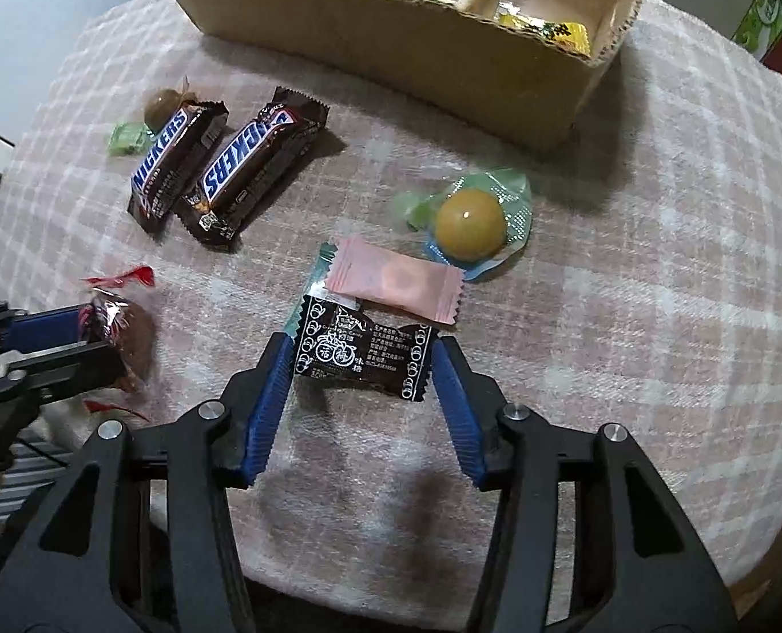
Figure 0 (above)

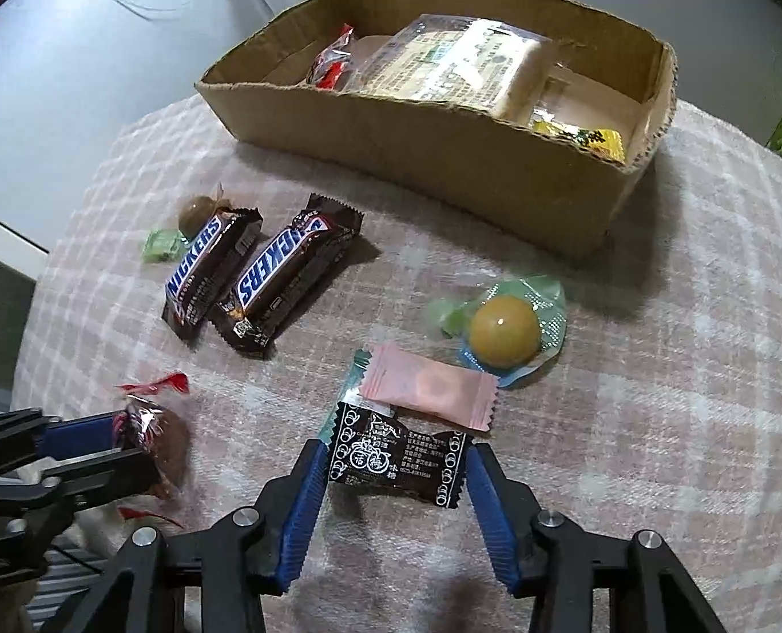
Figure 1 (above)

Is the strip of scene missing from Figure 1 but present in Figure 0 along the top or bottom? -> Bottom.
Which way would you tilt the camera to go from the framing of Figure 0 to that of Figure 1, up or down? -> Up.
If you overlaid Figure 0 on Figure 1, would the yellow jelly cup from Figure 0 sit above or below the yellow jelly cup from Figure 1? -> Above.
